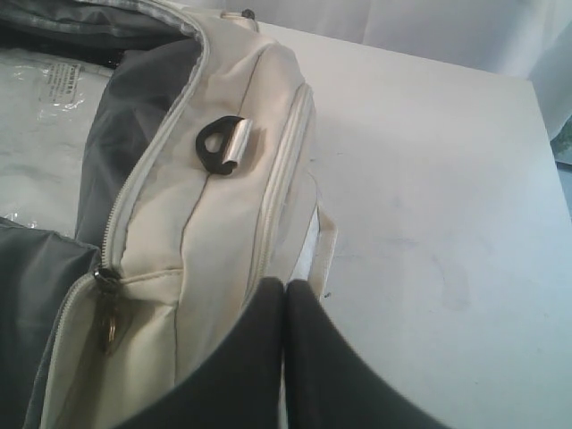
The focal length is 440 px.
The straight-line distance between the pale strap at (323,246) and the spot at pixel (264,298) is thirty-two centimetres.
The real-world distance between the spot at pixel (304,350) and the table at (430,178) is approximately forty-eight centimetres.
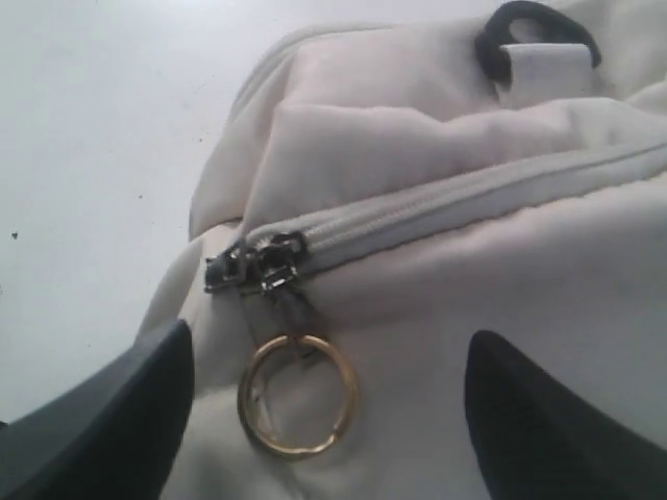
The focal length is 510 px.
The straight-line distance between the spot at pixel (46,447) and the spot at pixel (107,259) is twenty-eight centimetres.
The real-world distance between the spot at pixel (586,23) and the spot at pixel (600,471) is approximately seventeen centimetres.
